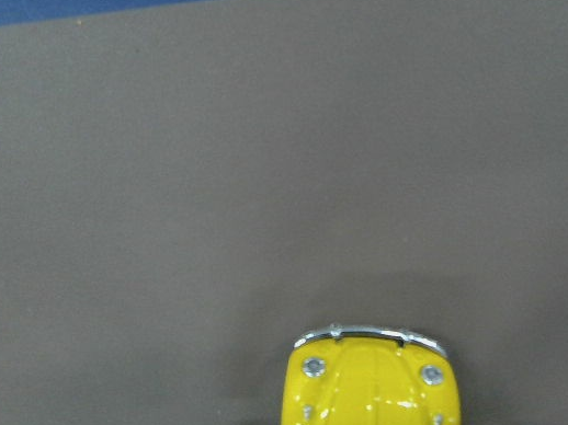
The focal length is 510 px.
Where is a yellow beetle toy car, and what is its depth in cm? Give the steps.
Position in the image: (355, 378)
Edges: (286, 377), (454, 377)
Span in the image = 454 - 286 = 168 px
Physical span: about 4.5 cm
Distance from the camera = focal length * physical span / span in the image = 510 * 4.5 / 168 = 13.7 cm
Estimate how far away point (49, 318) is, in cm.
15.8
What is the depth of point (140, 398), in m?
0.158
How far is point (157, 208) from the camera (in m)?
0.154
